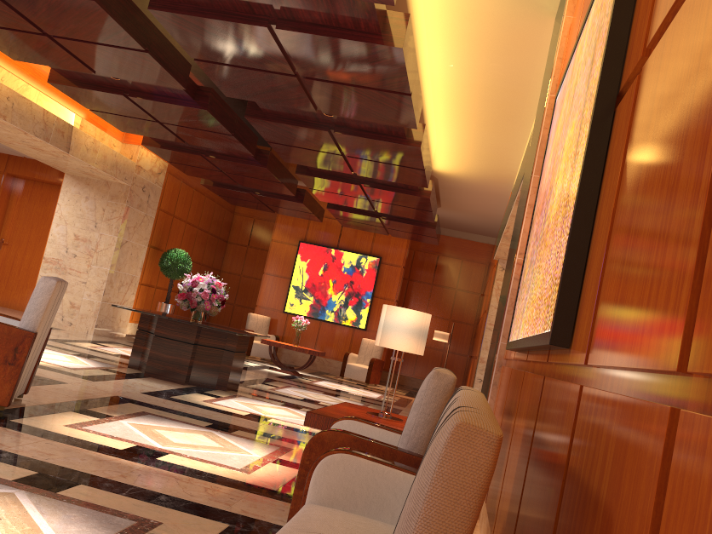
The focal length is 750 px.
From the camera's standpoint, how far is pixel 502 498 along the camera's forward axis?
3227 millimetres

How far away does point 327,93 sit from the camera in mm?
7420

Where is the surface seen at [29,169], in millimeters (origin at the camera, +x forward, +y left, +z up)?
(15246, 6648, 1977)

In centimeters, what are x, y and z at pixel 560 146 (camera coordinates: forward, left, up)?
(323, -87, 51)

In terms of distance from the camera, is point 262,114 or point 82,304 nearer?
point 262,114

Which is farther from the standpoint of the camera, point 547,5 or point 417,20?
point 417,20

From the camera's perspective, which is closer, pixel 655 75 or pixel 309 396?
pixel 655 75

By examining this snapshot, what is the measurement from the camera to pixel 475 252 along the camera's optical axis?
1946cm

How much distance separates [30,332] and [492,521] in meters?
3.40

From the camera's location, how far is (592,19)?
2.94 meters

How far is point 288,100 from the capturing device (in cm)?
795

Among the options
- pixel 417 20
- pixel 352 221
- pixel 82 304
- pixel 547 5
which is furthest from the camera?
pixel 352 221

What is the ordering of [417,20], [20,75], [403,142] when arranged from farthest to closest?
[20,75] > [403,142] > [417,20]

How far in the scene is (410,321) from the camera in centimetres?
495

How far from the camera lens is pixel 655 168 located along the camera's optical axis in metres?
1.49

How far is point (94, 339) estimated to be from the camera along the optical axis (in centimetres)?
1254

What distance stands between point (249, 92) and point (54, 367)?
3.57 meters

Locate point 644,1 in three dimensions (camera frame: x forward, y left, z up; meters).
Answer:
(2.07, -0.79, 0.73)

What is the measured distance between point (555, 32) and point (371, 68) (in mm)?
1536

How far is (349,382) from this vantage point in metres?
15.7

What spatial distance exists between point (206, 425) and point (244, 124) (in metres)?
5.28

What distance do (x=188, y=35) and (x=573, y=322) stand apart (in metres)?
5.42

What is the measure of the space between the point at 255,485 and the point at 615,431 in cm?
361
